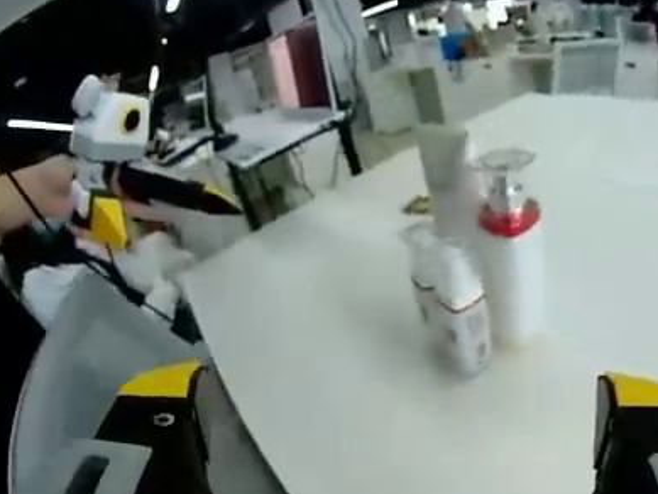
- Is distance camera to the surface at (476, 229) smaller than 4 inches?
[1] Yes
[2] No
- [2]
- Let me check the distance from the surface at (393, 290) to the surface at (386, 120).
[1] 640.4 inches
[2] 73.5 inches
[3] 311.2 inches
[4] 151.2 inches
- [4]
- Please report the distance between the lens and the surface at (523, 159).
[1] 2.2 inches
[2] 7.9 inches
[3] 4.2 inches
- [2]
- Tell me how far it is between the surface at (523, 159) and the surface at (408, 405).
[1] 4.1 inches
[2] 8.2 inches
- [2]
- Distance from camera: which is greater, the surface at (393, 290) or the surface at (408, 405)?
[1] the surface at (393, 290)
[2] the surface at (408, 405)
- [1]
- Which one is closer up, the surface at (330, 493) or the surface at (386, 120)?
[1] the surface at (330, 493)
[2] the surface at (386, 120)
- [1]
